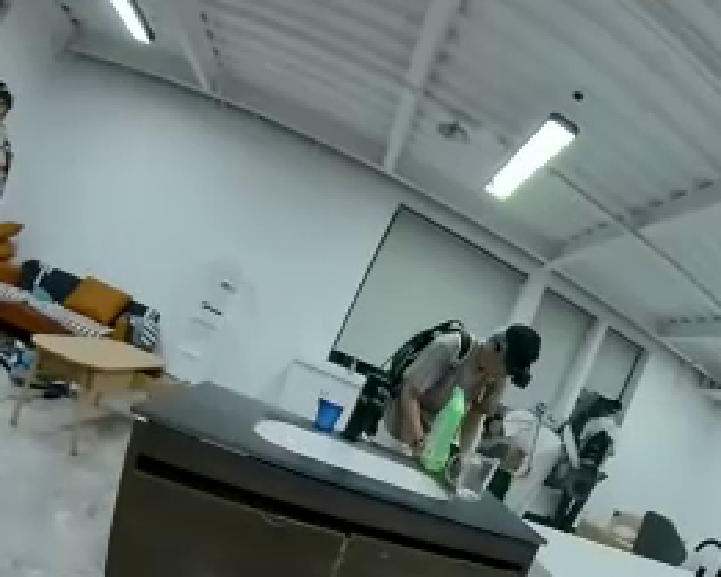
**What distance is the point at (603, 473) from the camera at?**
3.79 m

**How far away does the point at (131, 318) sit from the point where this was shot?**
3.64 m

**Tell me the depth offset from the point at (633, 175) to the point at (319, 142).**
1.88 m

**Tell me how far into the scene the point at (161, 269) sits, measured from the camera.**
4.19 m

**For this image, is the point at (719, 277) less than 5 m away from the camera?**
Yes

**Any idea how far the point at (319, 142) is from the point at (161, 269)?**
1.91 m

**Let me know the depth of the point at (122, 318).**
3.55 m

